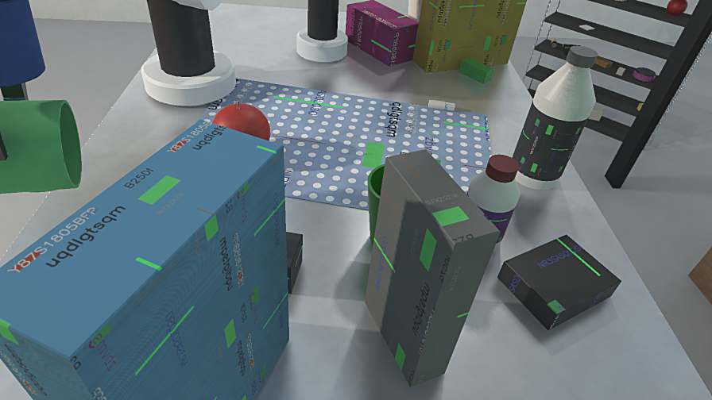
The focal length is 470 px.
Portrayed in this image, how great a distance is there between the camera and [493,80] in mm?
852

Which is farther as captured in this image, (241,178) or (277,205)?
(277,205)

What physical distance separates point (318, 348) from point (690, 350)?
4.670ft

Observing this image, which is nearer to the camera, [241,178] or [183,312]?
[183,312]

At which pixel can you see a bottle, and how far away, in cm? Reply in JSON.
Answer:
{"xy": [555, 121], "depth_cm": 55.4}

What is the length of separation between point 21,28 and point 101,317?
0.310 meters

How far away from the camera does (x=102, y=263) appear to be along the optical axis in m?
0.206

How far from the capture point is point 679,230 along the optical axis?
1.773 meters

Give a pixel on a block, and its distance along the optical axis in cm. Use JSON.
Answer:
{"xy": [476, 71], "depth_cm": 83.8}

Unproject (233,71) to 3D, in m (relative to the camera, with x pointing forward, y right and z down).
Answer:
(0.734, -0.192, -0.201)

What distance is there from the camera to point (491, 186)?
47.1 cm

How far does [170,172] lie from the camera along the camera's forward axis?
256 mm

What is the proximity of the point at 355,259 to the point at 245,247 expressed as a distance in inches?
9.29

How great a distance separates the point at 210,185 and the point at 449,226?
0.145m

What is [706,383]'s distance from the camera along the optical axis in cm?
129.5

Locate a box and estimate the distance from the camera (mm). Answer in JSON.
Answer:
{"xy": [425, 263], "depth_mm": 322}

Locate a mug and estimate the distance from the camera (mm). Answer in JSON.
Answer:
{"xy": [39, 147], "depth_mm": 408}

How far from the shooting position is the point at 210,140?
0.922ft

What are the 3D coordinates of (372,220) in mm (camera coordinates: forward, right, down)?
(489, 17, 21)

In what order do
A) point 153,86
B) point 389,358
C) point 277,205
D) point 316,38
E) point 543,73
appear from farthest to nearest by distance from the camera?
1. point 543,73
2. point 316,38
3. point 153,86
4. point 389,358
5. point 277,205

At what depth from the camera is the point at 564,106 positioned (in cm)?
54.0
